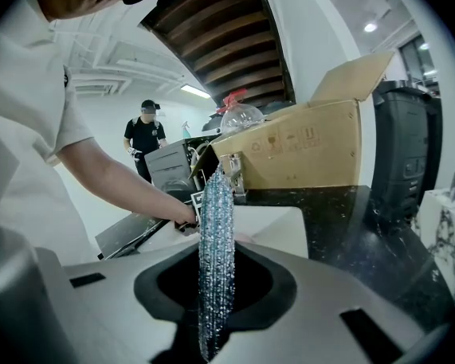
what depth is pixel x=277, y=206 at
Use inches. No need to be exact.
15 inches
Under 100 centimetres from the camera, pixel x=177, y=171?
yes
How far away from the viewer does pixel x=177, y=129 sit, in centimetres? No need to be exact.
279 centimetres
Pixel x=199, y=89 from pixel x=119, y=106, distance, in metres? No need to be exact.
1.94 metres
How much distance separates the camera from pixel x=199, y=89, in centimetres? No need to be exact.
261 centimetres
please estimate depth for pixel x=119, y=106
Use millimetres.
1506 millimetres
